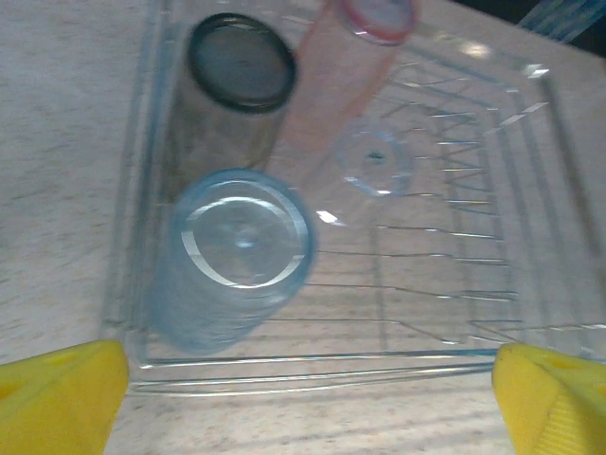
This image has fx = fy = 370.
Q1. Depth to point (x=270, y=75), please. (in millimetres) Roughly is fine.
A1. 195

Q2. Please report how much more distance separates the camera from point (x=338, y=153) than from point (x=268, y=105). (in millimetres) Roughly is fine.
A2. 68

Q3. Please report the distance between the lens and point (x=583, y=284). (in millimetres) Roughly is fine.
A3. 478

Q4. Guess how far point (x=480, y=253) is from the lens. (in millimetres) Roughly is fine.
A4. 430

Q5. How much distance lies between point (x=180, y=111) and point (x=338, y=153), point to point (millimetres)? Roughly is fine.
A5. 111

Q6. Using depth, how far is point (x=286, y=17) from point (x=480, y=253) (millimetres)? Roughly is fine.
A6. 363

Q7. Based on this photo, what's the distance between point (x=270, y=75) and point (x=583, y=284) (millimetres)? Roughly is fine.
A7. 504

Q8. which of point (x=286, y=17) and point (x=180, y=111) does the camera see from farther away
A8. point (x=286, y=17)

